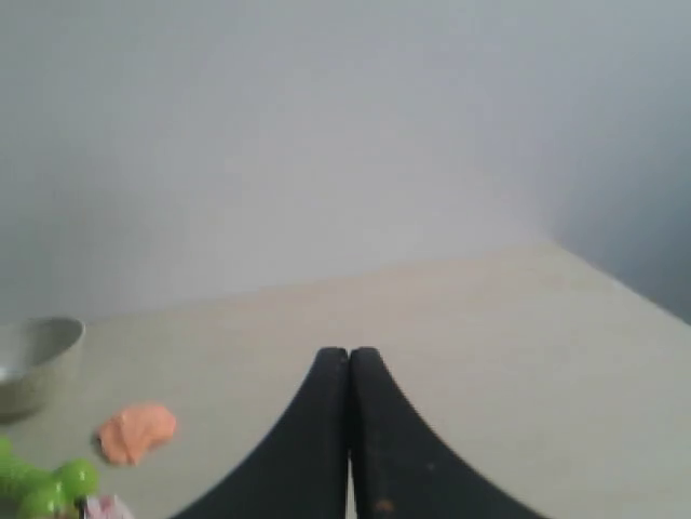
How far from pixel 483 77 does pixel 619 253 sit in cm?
35.2

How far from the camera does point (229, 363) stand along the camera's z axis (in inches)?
22.17

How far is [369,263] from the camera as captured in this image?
72.9 centimetres

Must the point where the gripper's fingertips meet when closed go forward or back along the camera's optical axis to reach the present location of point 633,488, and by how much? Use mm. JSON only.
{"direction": "forward", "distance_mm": 247}

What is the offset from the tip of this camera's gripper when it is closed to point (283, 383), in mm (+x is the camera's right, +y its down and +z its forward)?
(-61, 108, 401)

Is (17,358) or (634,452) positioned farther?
(17,358)

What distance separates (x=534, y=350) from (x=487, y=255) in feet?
0.782

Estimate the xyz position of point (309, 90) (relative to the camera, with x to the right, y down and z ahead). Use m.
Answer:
(-0.041, -0.175, 0.633)

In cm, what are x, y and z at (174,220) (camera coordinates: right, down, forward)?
(-21.0, -2.3, 66.0)

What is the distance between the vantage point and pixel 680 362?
0.490 meters

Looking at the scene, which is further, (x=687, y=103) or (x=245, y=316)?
(x=687, y=103)

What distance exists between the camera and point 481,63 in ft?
2.159

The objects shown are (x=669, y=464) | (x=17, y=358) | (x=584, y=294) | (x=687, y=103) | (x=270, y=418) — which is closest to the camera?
(x=669, y=464)

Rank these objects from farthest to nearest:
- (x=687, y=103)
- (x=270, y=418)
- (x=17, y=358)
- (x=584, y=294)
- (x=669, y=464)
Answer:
(x=687, y=103) > (x=584, y=294) > (x=17, y=358) > (x=270, y=418) > (x=669, y=464)

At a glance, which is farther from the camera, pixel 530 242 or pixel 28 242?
pixel 530 242

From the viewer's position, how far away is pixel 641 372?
0.483 m

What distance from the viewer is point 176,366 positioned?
0.571 m

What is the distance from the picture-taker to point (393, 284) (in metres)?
0.695

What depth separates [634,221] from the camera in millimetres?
783

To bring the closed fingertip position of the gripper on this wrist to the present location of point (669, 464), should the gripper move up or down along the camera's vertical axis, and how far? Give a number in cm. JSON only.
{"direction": "down", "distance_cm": 12.8}

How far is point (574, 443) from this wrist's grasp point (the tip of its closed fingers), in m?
0.361

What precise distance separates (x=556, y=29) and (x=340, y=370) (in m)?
0.677

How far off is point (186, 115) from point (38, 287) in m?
0.281

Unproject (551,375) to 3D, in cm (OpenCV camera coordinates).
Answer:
(19.0, 12.6, 49.1)

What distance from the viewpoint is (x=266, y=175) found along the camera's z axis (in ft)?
2.166

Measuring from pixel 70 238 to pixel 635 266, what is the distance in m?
0.788

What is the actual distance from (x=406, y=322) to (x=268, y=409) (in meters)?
0.192
